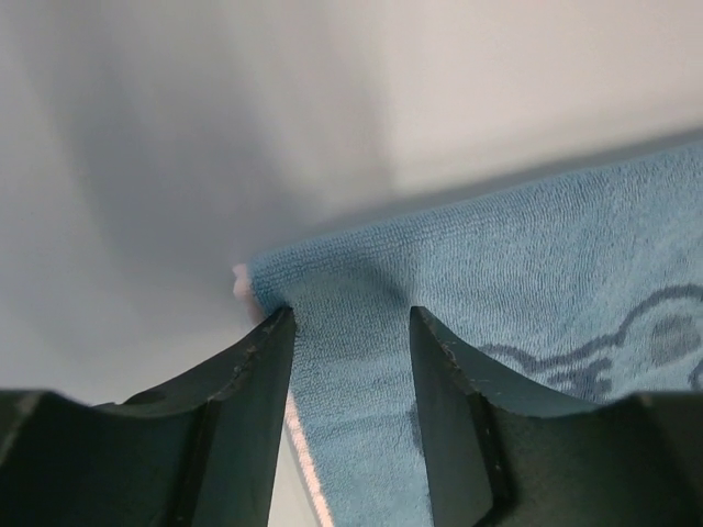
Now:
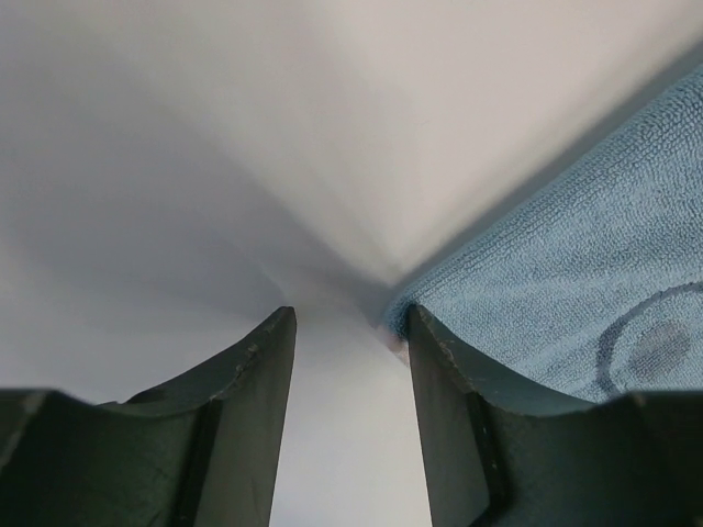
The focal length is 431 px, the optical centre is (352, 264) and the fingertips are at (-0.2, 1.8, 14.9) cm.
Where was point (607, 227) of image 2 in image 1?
[481, 264]
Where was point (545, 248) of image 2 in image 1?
[431, 256]
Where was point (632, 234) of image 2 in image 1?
[494, 280]
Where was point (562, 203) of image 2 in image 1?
[460, 219]
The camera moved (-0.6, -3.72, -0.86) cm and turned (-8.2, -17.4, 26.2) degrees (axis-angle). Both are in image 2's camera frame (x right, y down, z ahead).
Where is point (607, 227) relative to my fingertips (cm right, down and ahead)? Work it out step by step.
Same point in image 1: (481, 264)
Lens distortion: small
With the camera's turn undone = (481, 264) rotated by (8.2, 17.4, -26.2) degrees = (611, 98)
Disparity in y = 98 - 227 = -129 px
Pixels from centre = 98 - 264 = -166 px
Depth = (focal length * move down - pixels from centre * move ahead) / disparity = (431 * (-3.72) - (-166) * (-0.86)) / (-129) = (-1603.32 - 142.76) / (-129) = -1746.08 / (-129) = 13.5 cm
Right of the camera ~ 8.2 cm
Down from the camera ~ -1.2 cm
From the fingertips = (right, down, depth) - fingertips = (8.2, -1.2, 13.5) - (-0.2, 1.8, 14.9) = (8.4, -3.0, -1.4) cm
Would closing now pinch that exact spot? no
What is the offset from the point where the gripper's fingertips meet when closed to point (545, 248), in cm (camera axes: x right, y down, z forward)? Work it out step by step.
Same point in image 1: (431, 256)
Lens distortion: small
With the camera's turn undone = (431, 256) rotated by (8.2, 17.4, -26.2) degrees = (549, 120)
Disparity in y = 120 - 248 = -128 px
Pixels from centre = 120 - 264 = -144 px
Depth = (focal length * move down - pixels from centre * move ahead) / disparity = (431 * (-3.72) - (-144) * (-0.86)) / (-128) = (-1603.32 - 123.84) / (-128) = -1727.16 / (-128) = 13.5 cm
Right of the camera = (x - centre x) * depth / focal length = (545 - 352) * 13.5 / 431 = 6.0 cm
Down from the camera = (y - centre y) * depth / focal length = (248 - 264) * 13.5 / 431 = -0.5 cm
From the fingertips = (right, down, depth) - fingertips = (6.0, -0.5, 13.5) - (-0.2, 1.8, 14.9) = (6.2, -2.3, -1.4) cm
Would closing now pinch that exact spot? no
